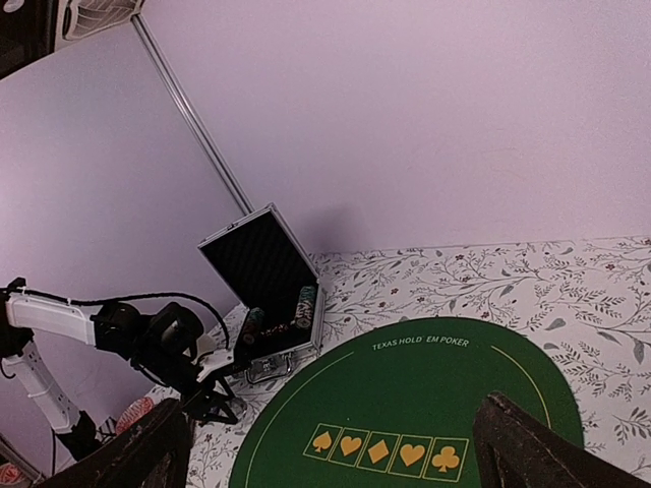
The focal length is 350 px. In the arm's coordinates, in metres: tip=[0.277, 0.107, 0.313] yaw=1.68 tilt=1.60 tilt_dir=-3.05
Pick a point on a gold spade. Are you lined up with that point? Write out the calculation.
Gold spade: pixel (321, 442)
Going straight down, the gripper lands: below the picture
Gap right in the picture ≈ -0.164 m
Gap up in the picture ≈ 0.222 m
Picture right, in the arm's axes = (cos(yaw), sin(yaw)) = (cos(1.68), sin(1.68)) = (-0.109, 0.994)
Picture up, in the arm's axes = (-sin(yaw), cos(yaw)) = (-0.994, -0.109)
Move = gap right · picture right + gap up · picture up = -0.164 · (-0.109, 0.994) + 0.222 · (-0.994, -0.109) = (-0.203, -0.187) m
Target = tip + move = (0.277, 0.107) + (-0.203, -0.187) = (0.074, -0.080) m
Length of the move = √((-0.203)² + (-0.187)²) = 0.276 m
Lined up (within 0.02 m)? 0.276 ≥ 0.02, so no
